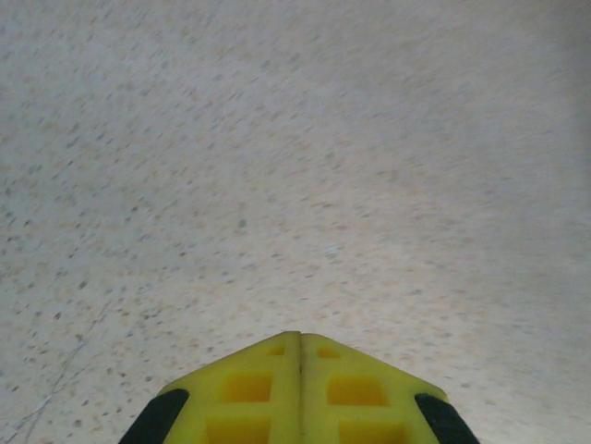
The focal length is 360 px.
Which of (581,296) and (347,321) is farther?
(581,296)

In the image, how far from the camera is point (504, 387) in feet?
0.87

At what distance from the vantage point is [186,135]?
0.766ft

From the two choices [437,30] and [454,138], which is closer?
[454,138]

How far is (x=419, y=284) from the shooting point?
0.26 meters

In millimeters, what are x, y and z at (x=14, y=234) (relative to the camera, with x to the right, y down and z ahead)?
(-148, 7, 188)

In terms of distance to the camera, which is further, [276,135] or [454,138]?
[454,138]

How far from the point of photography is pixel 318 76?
282 mm

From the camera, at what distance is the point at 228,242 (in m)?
0.23

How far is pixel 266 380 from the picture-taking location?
7.0 centimetres

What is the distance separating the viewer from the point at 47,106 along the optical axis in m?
0.21

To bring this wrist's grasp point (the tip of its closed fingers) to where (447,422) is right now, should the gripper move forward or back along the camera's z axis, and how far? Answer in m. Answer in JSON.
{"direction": "back", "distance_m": 0.038}

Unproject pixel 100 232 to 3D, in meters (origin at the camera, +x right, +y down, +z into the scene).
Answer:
(-0.110, 0.006, 0.202)

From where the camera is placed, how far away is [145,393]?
0.19 metres

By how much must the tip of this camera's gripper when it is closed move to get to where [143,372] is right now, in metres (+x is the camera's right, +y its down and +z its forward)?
(-0.083, 0.046, 0.098)

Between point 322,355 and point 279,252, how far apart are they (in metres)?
0.16

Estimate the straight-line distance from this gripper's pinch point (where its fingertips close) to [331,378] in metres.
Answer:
0.03

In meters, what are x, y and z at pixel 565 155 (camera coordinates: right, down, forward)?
(0.276, -0.067, 0.363)

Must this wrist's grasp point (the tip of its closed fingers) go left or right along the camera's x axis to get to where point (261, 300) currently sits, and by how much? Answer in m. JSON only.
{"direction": "left", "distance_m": 0.022}

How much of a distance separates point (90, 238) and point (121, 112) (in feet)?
0.27

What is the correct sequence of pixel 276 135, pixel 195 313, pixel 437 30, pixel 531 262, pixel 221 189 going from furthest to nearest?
pixel 437 30
pixel 531 262
pixel 276 135
pixel 221 189
pixel 195 313

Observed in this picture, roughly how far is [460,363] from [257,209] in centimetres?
18.3

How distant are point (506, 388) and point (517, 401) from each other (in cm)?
1.3

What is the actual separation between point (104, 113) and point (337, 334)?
0.20m

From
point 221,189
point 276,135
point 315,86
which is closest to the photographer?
point 221,189

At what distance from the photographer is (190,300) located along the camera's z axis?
209 millimetres

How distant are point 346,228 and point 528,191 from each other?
198mm
